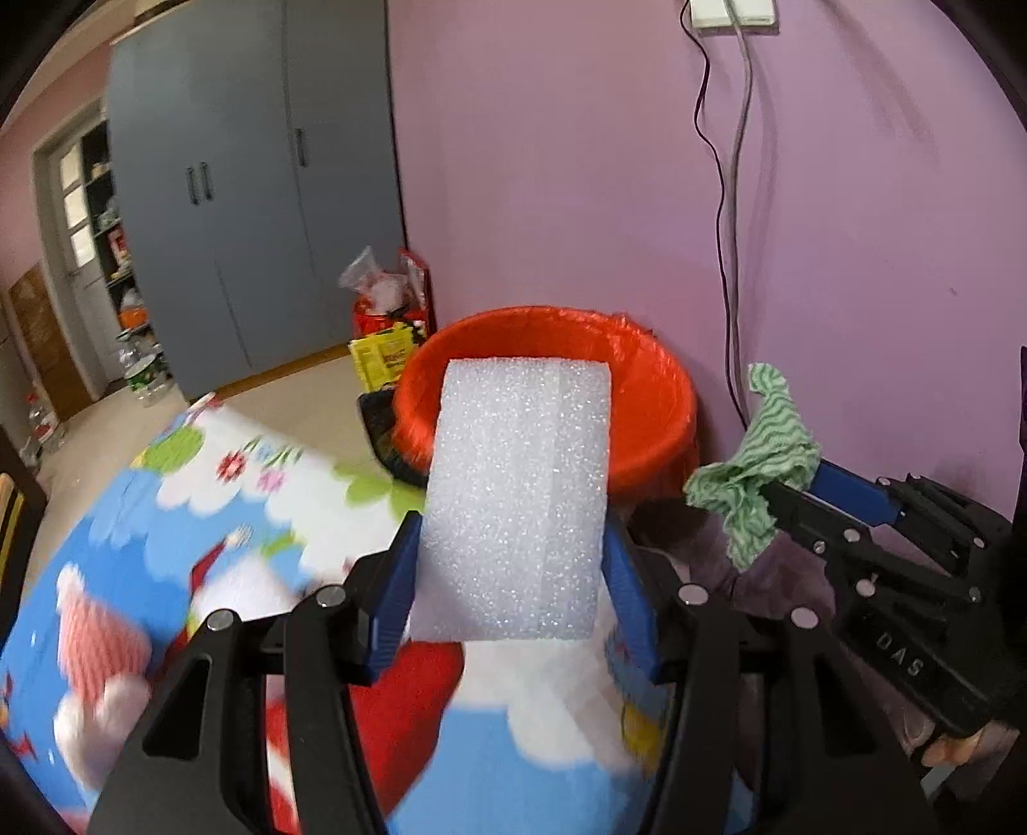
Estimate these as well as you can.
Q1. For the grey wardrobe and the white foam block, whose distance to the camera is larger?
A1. The grey wardrobe.

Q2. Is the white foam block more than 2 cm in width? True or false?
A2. True.

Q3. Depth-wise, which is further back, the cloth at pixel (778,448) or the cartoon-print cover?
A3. The cartoon-print cover.

